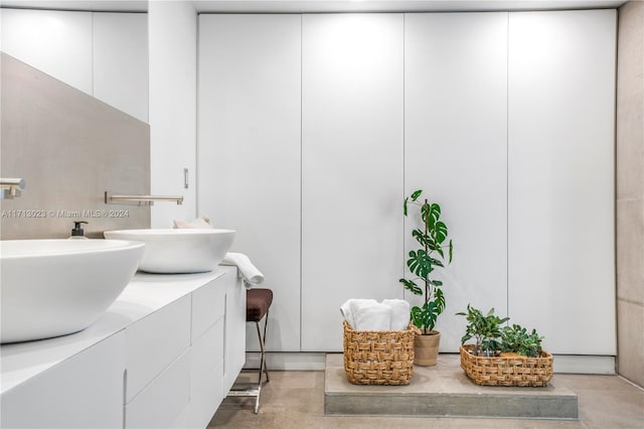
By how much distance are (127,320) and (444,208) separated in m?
2.17

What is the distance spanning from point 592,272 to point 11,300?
2988 millimetres

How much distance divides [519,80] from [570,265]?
1.22 meters

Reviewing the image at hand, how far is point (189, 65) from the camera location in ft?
8.61

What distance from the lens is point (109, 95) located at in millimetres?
1659

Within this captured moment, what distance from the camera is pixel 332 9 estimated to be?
270cm

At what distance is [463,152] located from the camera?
107 inches

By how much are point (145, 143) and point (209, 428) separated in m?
1.39

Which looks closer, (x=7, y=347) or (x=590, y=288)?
(x=7, y=347)

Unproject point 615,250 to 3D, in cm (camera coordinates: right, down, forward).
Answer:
(185, 23, 267)

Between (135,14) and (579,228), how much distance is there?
2.74 meters

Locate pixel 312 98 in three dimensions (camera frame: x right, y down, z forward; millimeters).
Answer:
(-62, -752, 2740)

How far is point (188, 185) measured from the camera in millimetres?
2611

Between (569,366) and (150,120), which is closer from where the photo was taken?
(150,120)

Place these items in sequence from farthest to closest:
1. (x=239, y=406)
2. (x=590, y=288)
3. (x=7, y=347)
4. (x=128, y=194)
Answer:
(x=590, y=288) > (x=239, y=406) > (x=128, y=194) > (x=7, y=347)

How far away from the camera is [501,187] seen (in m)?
2.69

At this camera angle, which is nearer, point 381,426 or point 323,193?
point 381,426

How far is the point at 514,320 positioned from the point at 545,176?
936mm

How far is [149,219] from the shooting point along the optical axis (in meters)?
2.07

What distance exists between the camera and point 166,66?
2.23 m

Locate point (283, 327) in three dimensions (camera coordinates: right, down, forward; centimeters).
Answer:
(-25, 73, 273)

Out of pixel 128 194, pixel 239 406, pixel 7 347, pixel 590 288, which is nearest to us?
pixel 7 347

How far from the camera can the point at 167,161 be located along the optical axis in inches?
90.7
